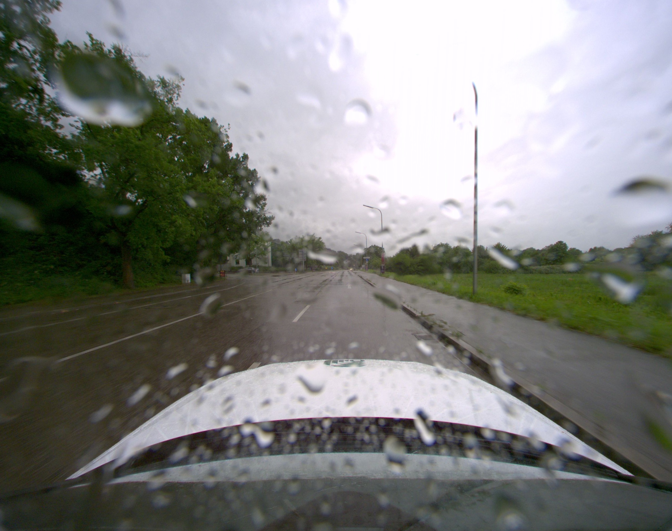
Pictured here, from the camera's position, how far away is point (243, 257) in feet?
232

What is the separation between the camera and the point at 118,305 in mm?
11289

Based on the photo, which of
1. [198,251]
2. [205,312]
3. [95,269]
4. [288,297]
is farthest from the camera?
[198,251]

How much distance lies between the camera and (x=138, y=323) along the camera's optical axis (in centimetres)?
706

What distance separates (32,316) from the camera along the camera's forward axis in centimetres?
925

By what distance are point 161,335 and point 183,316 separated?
221 cm

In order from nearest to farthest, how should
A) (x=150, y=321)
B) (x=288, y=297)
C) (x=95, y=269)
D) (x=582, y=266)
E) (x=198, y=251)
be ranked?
(x=150, y=321), (x=288, y=297), (x=95, y=269), (x=198, y=251), (x=582, y=266)

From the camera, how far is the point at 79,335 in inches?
228

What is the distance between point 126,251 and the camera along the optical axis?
17306mm

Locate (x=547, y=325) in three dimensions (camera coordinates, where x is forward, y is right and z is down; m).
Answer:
(5.25, 4.31, 1.25)

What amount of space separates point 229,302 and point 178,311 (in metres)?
2.19

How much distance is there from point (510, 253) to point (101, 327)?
9464 centimetres

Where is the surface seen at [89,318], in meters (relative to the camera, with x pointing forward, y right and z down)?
(7.80, -7.79, 1.68)

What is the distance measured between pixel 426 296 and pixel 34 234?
27.6 meters

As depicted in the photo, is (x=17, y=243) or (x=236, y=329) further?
(x=17, y=243)

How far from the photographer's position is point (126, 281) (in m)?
17.3

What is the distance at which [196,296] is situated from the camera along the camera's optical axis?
13.6 meters

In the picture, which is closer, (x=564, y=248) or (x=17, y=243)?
(x=17, y=243)

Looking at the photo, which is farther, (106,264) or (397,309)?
(106,264)

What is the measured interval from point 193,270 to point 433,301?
1160 inches

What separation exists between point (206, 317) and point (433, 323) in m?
6.47

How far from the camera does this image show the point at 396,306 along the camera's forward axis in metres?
9.84

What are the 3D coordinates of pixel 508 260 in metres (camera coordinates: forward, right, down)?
(79.14, 52.76, -1.13)
